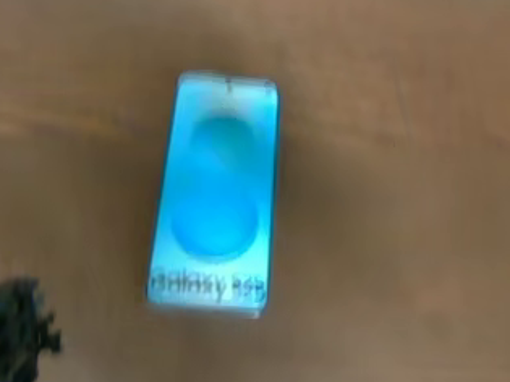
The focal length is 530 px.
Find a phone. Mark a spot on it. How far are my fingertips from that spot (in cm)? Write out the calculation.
Where the fingertips would meet: pixel (289, 314), depth ≈ 9.5 cm
Phone: pixel (216, 211), depth ≈ 30.9 cm
Ahead = object depth - fingertip depth = 30.9 - 9.5 = 21.4 cm
Right of the fingertips ≈ -4.5 cm
Down from the fingertips ≈ 1.5 cm
Total distance = sqrt(ahead^2 + right^2 + down^2) = sqrt(21.4^2 + (-4.5)^2 + 1.5^2) = 21.9 cm
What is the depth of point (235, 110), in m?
0.340
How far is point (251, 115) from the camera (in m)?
0.340
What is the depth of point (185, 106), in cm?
33.6
